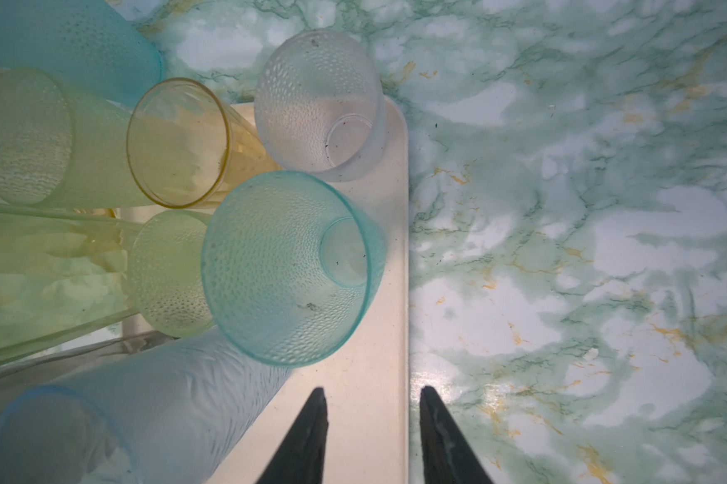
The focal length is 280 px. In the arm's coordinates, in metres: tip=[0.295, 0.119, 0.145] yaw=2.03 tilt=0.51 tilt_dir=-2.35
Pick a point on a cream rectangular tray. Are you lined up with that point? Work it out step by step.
Cream rectangular tray: at (362, 375)
Where the gripper would land: (397, 310)
Error right in the picture ≈ -0.029 m
Error up in the picture ≈ -0.052 m
Picture right, in the arm's axes = (cos(yaw), sin(yaw)) = (cos(2.03), sin(2.03)) = (-0.443, 0.896)
Picture up, in the arm's axes = (-sin(yaw), cos(yaw)) = (-0.896, -0.443)
Move = error right × picture right + error up × picture up = -0.029 × (-0.443, 0.896) + (-0.052) × (-0.896, -0.443) = (0.059, -0.003) m
Goal = tip + move = (0.295, 0.119) + (0.059, -0.003) = (0.354, 0.116) m
Length of the move = √(0.059² + (-0.003)²) = 0.059 m
Lined up (within 0.02 m)? 0.059 ≥ 0.02, so no
